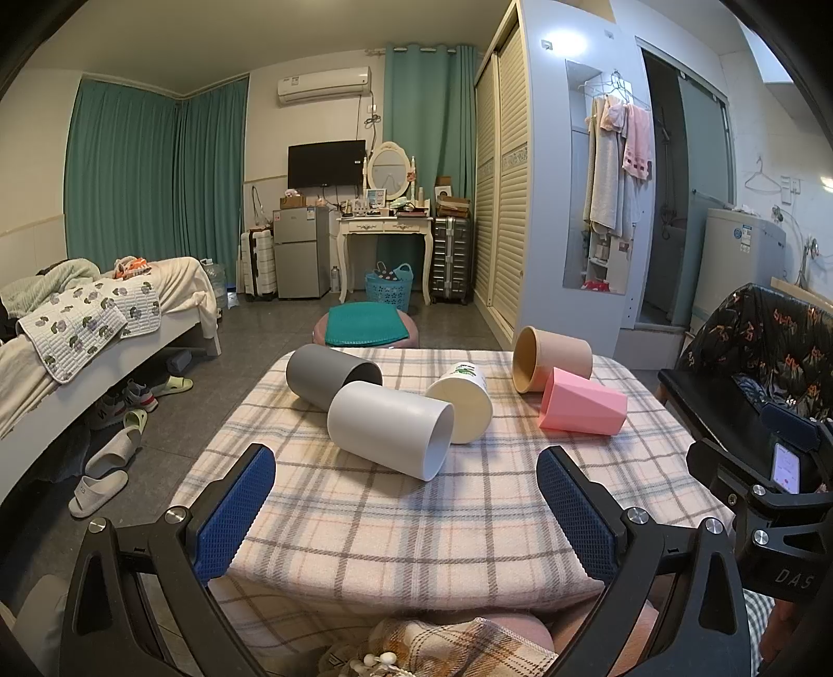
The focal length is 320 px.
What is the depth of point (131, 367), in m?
0.974
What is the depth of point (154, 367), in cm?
138.2
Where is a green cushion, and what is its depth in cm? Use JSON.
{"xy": [364, 325], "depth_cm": 76.5}
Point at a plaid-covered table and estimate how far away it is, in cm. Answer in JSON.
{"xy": [416, 521], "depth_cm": 23.2}
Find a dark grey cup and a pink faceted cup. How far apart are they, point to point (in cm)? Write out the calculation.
Dark grey cup: at (326, 375), depth ≈ 33.2 cm
Pink faceted cup: at (581, 409), depth ≈ 30.1 cm
Difference in the image plane ≈ 27.3 cm
Depth difference = 33.2 − 30.1 = 3.1 cm
Distance = √(difference in the image plane² + depth difference²) = √(27.3² + 3.1²) = 27.5 cm
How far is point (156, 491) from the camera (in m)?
0.754
